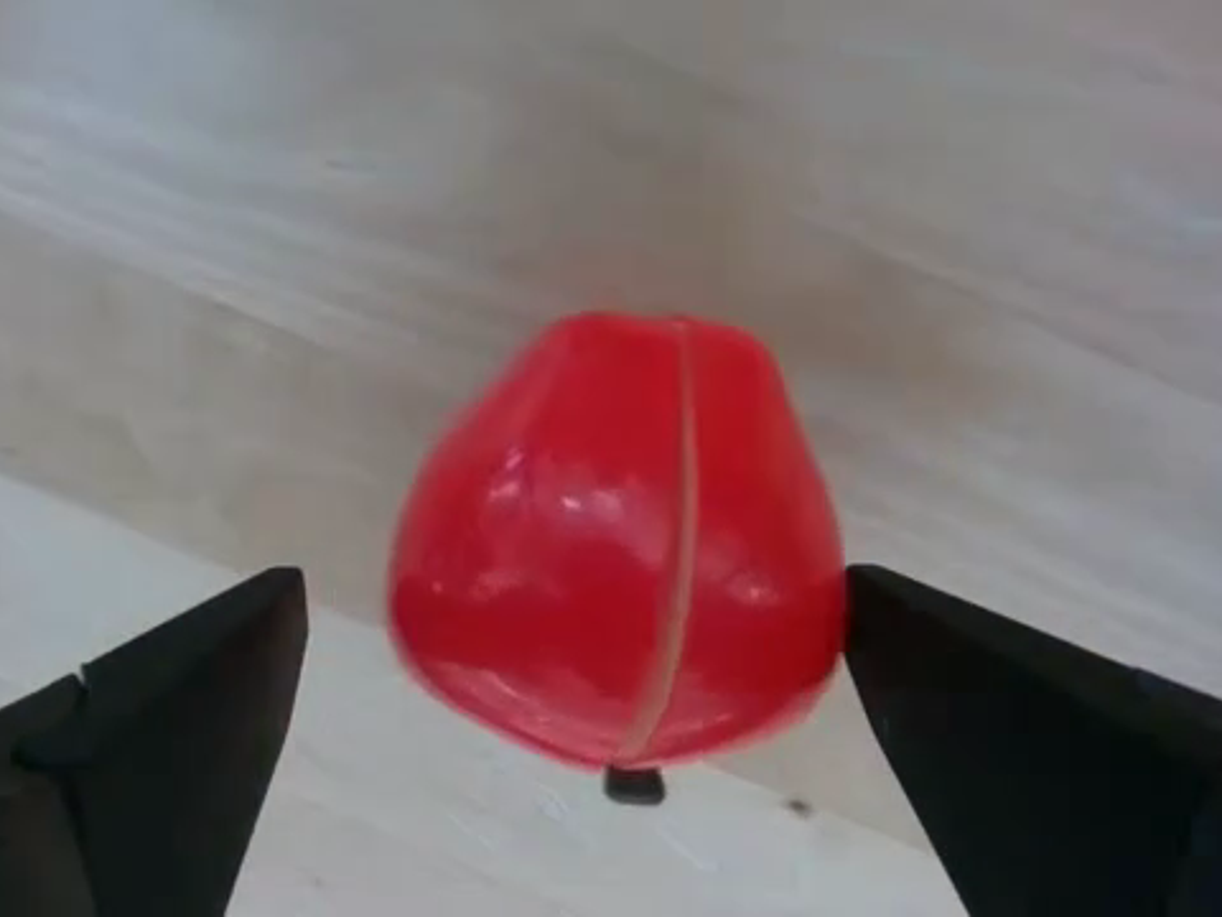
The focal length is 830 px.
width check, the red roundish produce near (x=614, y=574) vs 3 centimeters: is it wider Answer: Yes.
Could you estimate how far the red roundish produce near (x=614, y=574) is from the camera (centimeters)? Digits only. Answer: 9.1
